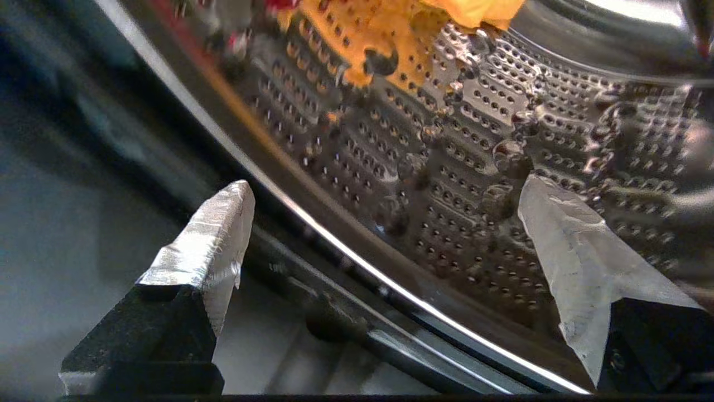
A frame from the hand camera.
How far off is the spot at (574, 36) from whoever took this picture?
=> around 0.392 m
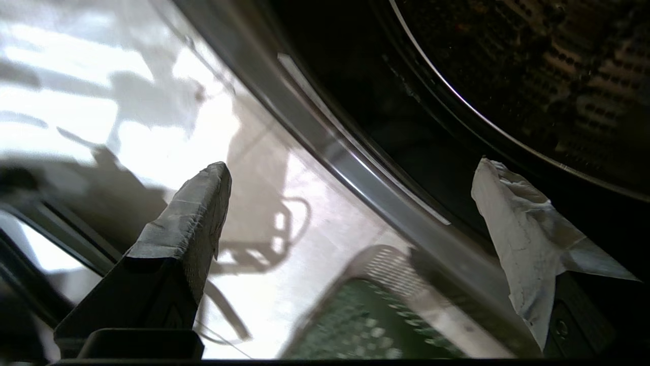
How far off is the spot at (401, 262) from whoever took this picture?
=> around 0.778 m
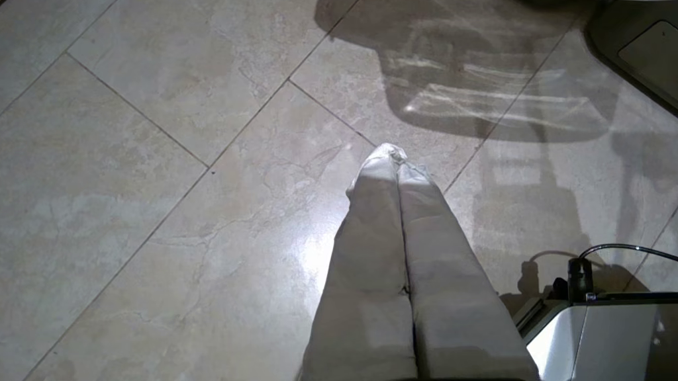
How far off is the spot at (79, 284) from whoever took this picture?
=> around 0.711 m
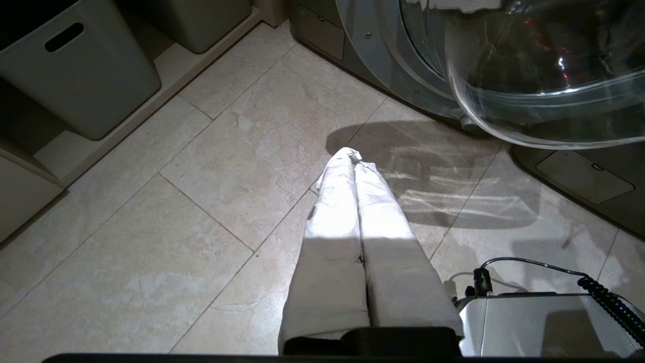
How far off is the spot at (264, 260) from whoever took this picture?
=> around 0.774 m
